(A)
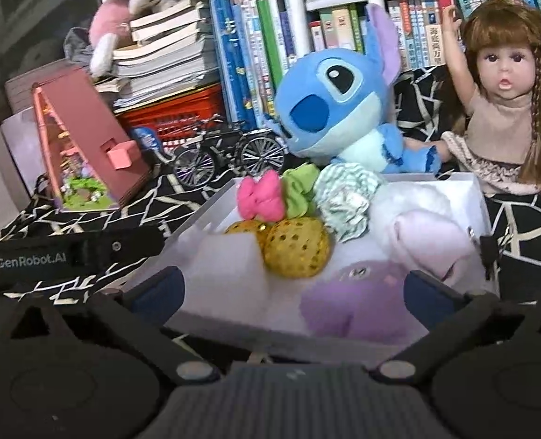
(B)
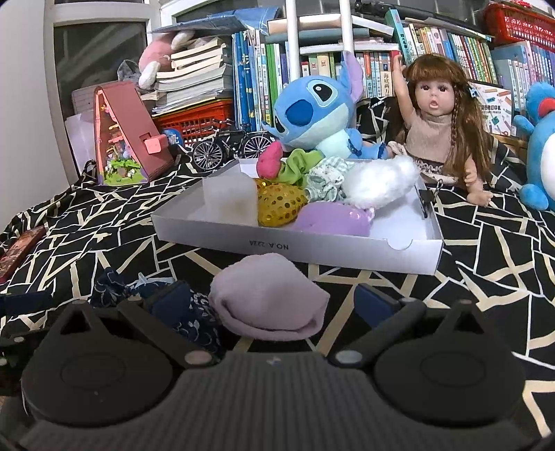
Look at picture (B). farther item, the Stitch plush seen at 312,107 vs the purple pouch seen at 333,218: The Stitch plush.
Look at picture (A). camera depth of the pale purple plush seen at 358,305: 22.0cm.
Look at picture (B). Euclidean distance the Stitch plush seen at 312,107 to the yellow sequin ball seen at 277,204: 19.5cm.
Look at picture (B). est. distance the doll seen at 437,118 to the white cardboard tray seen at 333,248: 29.7cm.
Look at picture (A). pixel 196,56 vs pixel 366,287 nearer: Pixel 366,287.
